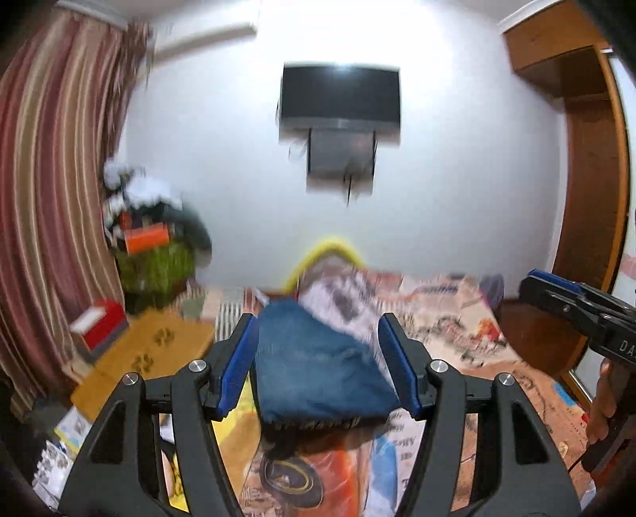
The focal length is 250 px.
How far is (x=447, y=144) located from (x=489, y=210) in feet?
1.980

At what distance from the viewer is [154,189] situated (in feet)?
3.965

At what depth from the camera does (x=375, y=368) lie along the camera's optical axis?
0.410 m

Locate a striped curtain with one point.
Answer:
(52, 179)

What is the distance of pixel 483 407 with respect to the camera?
6.3cm

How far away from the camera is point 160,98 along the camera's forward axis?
127.4 cm

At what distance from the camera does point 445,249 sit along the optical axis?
1.606m

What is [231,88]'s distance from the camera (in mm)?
1277

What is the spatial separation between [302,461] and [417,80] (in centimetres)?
191.9

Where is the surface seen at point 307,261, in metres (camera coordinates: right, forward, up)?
(-0.075, 1.630, -0.029)

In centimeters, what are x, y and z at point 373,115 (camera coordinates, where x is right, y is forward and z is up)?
(32.8, 126.8, 85.4)

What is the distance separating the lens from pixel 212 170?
1460mm

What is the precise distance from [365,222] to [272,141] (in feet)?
2.608

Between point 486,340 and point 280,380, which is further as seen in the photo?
point 486,340

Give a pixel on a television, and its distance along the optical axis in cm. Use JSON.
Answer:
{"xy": [340, 98], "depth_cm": 124.1}

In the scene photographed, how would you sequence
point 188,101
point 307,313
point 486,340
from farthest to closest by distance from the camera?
point 188,101 > point 486,340 > point 307,313

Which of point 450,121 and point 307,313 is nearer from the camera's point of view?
point 307,313

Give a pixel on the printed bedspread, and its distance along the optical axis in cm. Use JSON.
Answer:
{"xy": [457, 318], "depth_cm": 75.8}

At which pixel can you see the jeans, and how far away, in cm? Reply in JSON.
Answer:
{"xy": [318, 366], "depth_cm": 39.6}

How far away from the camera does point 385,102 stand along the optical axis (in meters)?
1.237

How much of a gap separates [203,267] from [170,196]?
0.614 meters
